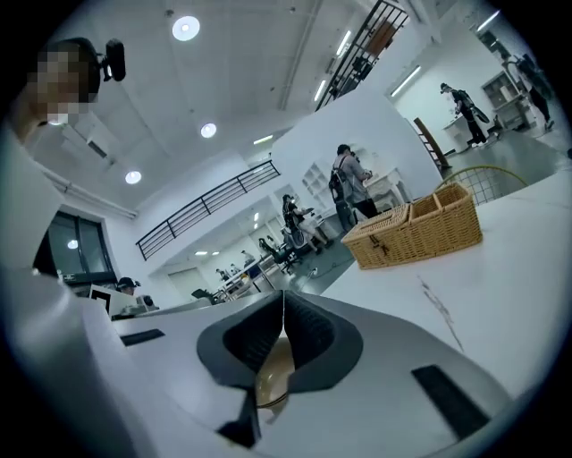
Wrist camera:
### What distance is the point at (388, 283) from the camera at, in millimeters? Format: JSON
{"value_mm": 233}

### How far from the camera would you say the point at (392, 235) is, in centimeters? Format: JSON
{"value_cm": 24.5}

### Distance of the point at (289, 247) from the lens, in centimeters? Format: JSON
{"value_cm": 357.4}

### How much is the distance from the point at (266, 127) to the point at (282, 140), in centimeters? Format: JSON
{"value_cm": 271.7}

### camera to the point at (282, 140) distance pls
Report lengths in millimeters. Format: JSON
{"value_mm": 3825}

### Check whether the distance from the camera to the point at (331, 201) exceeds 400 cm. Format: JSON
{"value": false}

